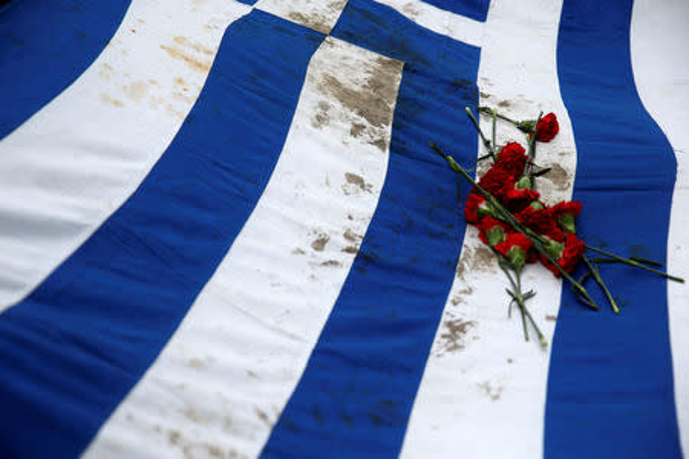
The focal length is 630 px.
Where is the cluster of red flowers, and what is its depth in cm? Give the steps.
Pixel: (525, 210)
Edge pixels: (501, 149), (556, 276)
Size in pixels = √((556 − 501)² + (276 − 149)²) = 138 px
Actual size ≈ 19.7 cm
Distance = focal length × actual size / size in pixels = 630 × 19.7 / 138 = 89.9 cm
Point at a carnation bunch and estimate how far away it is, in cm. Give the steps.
Pixel: (532, 218)
Edge pixels: (467, 107), (596, 309)
Size in pixels = √((596 − 467)² + (309 − 107)²) = 240 px
Actual size ≈ 34.1 cm
Distance = focal length × actual size / size in pixels = 630 × 34.1 / 240 = 89.5 cm
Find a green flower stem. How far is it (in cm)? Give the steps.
Pixel: (513, 222)
Edge pixels: (429, 143), (597, 306)
Size in pixels = √((597 − 429)² + (306 − 143)²) = 234 px
Actual size ≈ 33.2 cm
Distance = focal length × actual size / size in pixels = 630 × 33.2 / 234 = 89.4 cm
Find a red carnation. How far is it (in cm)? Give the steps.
Pixel: (567, 256)
Edge pixels: (551, 271), (582, 240)
Size in pixels = √((582 − 551)² + (271 − 240)²) = 44 px
Actual size ≈ 5.8 cm
Distance = focal length × actual size / size in pixels = 630 × 5.8 / 44 = 83.0 cm
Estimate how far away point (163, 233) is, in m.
0.787
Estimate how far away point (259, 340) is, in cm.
74.8
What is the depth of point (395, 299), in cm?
82.2
